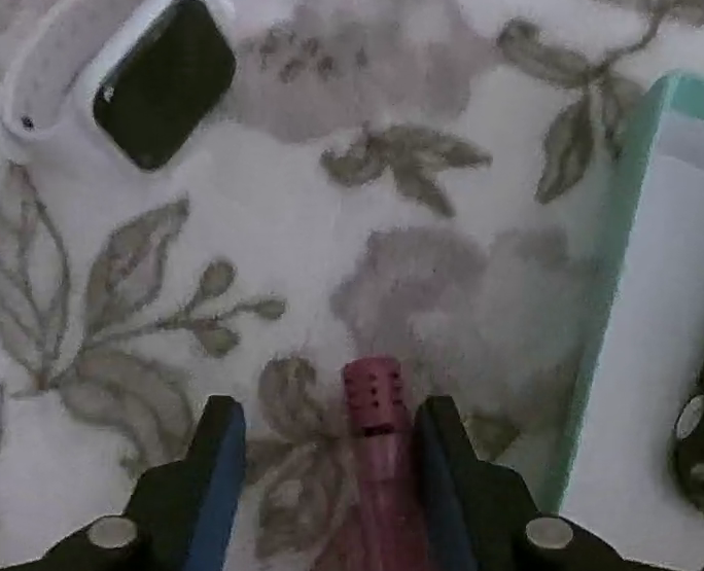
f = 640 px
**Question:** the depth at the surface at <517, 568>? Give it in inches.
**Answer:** 3.0

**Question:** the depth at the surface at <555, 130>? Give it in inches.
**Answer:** 5.7

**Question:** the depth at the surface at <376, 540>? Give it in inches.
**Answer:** 4.7

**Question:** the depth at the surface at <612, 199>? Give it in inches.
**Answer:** 5.5

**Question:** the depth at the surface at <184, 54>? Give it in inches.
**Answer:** 5.0

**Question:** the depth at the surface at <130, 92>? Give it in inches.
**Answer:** 4.8

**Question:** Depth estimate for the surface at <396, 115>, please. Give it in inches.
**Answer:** 5.8

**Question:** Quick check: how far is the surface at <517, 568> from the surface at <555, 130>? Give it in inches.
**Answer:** 4.1

